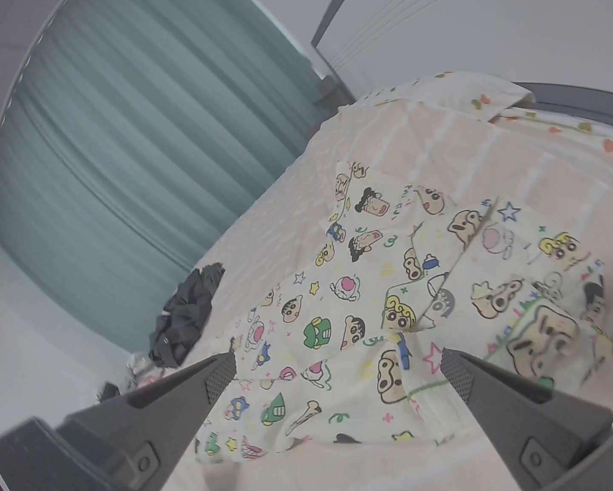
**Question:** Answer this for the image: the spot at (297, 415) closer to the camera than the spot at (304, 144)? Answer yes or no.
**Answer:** Yes

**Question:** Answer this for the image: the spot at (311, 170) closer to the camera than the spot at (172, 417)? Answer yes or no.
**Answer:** No

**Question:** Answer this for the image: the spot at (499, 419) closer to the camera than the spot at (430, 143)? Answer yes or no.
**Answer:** Yes

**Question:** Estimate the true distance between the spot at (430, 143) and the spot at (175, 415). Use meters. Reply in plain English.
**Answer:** The distance is about 0.386 metres.

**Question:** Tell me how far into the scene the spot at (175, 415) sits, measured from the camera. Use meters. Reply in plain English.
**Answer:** Estimated at 0.053 metres.

